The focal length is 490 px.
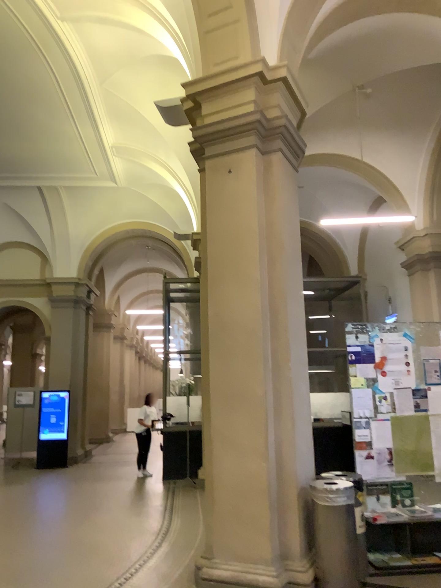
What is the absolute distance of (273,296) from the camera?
4594 mm

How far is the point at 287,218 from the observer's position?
195 inches

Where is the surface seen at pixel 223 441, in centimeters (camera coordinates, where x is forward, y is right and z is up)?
(431, 1, -131)

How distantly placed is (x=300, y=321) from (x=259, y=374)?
0.79 m

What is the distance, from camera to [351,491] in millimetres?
4047

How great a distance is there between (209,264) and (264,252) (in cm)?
56

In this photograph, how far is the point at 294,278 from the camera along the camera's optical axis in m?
4.80

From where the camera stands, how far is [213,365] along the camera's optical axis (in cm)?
452

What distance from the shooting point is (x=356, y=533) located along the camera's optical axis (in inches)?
156

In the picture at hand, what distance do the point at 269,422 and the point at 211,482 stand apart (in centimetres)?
77

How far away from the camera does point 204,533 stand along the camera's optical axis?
4.38 meters

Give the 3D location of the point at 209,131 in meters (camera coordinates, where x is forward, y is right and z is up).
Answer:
(4.82, -0.12, 1.59)

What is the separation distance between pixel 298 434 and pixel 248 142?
2803 mm

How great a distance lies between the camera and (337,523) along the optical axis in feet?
12.8

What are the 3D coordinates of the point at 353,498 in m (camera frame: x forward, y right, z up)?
(4.03, 1.09, -1.70)

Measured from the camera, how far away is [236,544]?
4.09 meters

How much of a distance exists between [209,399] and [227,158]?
2309 millimetres

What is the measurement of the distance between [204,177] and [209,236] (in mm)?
619
